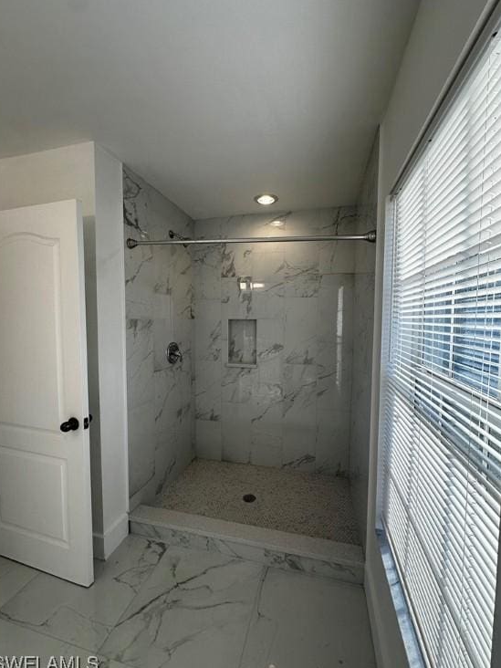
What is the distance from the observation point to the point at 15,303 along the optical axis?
1589mm

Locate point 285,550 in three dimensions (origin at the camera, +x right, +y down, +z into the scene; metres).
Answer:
(0.20, 1.25, 1.64)

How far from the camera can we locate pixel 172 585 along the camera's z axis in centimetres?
156

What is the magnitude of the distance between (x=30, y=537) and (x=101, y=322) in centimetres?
132

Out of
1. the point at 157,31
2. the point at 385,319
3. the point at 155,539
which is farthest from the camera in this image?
the point at 155,539

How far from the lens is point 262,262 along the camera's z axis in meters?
2.67

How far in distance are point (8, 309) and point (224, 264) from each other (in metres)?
1.69

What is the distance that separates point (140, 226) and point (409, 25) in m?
1.71

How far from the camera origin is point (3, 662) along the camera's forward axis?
1202 mm

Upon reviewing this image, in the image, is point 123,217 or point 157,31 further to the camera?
point 123,217

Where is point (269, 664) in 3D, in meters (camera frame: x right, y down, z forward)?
(0.08, 1.39, 1.20)

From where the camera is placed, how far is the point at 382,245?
1.39 m

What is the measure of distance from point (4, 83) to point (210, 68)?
0.88 meters

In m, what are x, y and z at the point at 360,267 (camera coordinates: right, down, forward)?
(0.82, -0.49, 2.13)

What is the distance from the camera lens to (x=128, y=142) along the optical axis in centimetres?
160

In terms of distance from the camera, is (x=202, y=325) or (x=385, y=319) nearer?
(x=385, y=319)

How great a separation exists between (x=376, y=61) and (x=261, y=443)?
2.73m

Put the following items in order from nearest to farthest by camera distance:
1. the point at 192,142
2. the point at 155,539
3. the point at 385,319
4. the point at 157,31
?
the point at 157,31, the point at 385,319, the point at 192,142, the point at 155,539

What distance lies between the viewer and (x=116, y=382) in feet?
5.93

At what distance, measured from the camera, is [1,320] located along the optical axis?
1.63 meters

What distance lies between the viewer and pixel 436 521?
29.1 inches

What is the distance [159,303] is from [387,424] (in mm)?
1781

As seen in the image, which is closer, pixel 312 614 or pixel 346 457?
pixel 312 614
